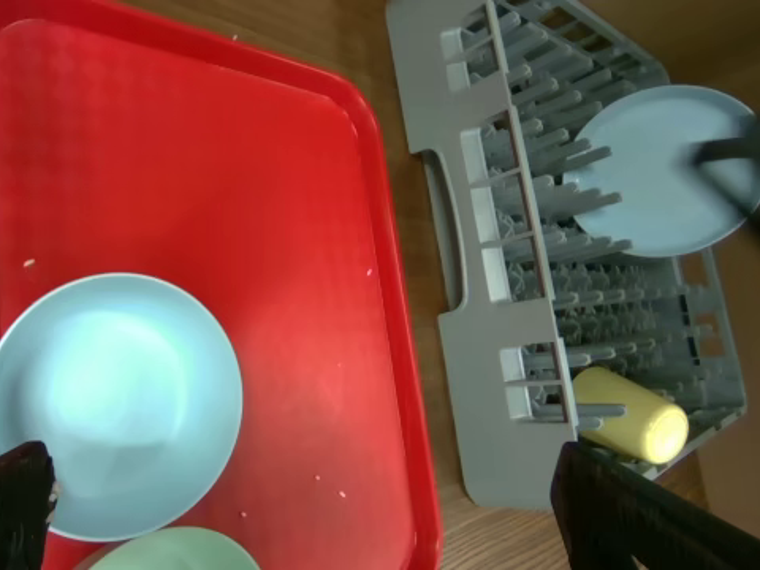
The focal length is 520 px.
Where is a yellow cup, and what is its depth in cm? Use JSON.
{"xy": [646, 434], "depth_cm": 44.5}
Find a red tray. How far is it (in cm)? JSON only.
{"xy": [171, 159], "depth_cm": 32.3}
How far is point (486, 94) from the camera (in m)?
0.422
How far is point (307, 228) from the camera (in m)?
0.382
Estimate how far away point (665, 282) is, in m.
0.706
